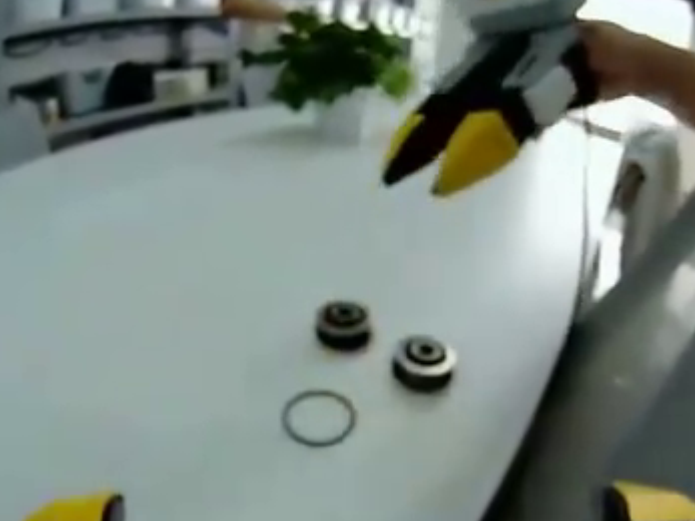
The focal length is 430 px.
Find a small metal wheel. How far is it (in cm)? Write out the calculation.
Position in the image: (425, 365)
Opposite edges: (393, 364), (455, 364)
Size in the image = 455 − 393 = 62 px
Actual size ≈ 4.2 cm
Depth = focal length × actual size / size in the image = 430 × 4.2 / 62 = 29.1 cm
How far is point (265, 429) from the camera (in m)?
0.24
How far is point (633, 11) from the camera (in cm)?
321.9
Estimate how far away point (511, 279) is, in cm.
41.8
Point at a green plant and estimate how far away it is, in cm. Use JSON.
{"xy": [327, 61], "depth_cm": 79.6}
